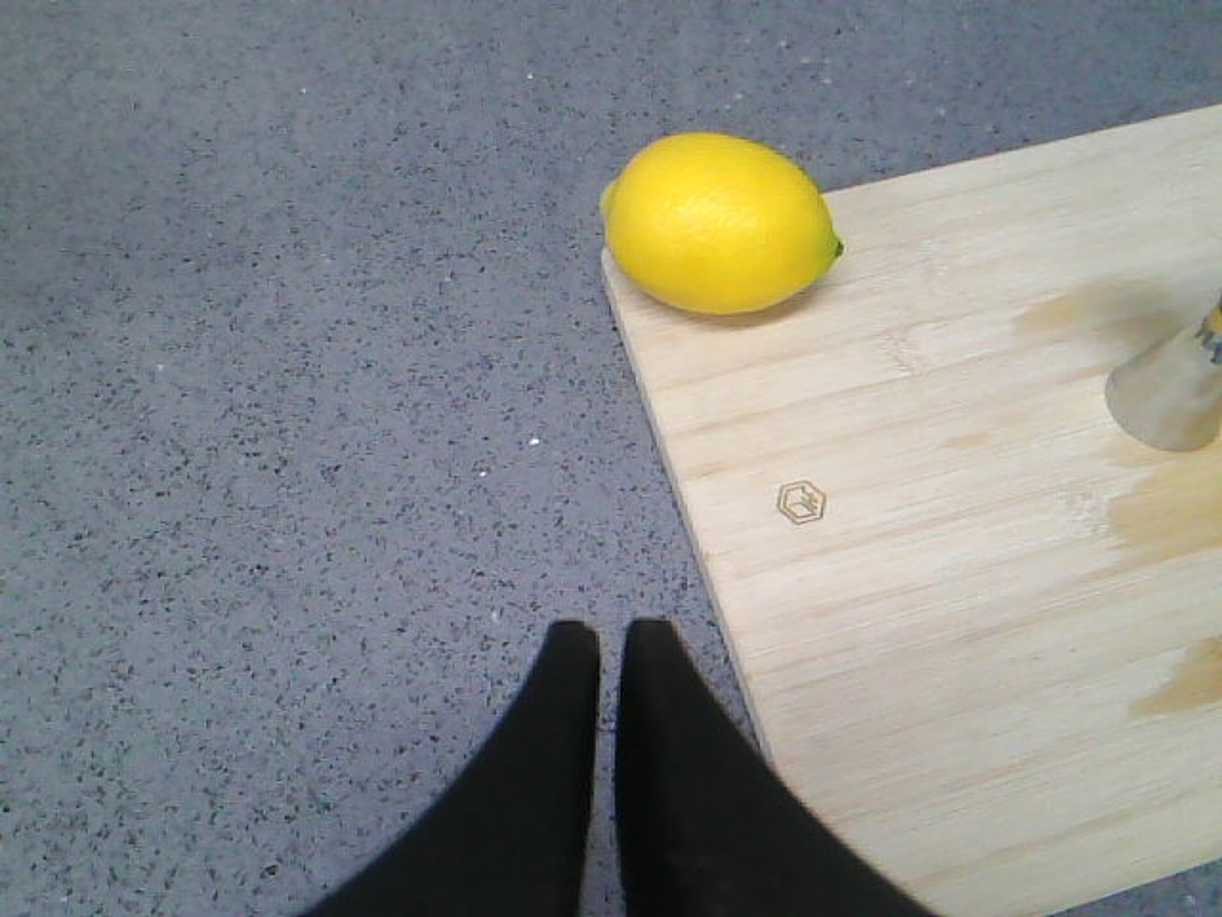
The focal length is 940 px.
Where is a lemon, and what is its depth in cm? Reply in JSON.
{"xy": [718, 228], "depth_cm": 32.9}
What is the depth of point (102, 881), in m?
0.296
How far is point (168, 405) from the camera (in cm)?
38.5
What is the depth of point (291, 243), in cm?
42.8
